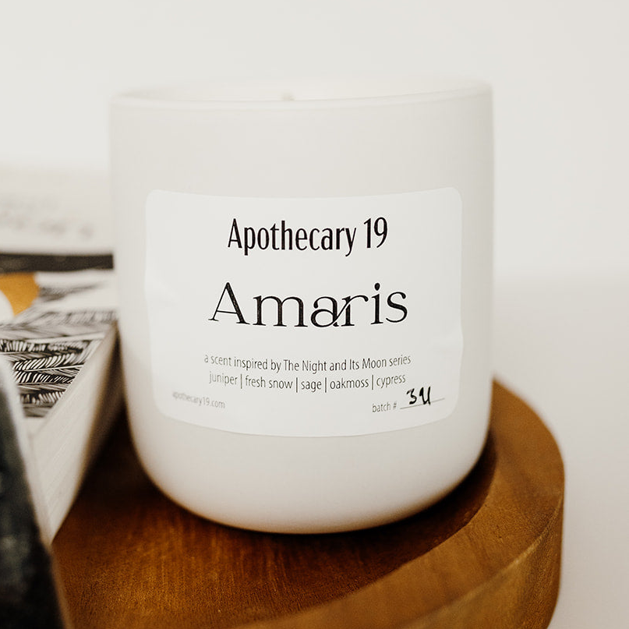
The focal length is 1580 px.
The real-world width of the white label on candle at pixel (305,311) is close to 0.07 m.
Edge to edge, the candle at pixel (306,296) spans 0.08 m.
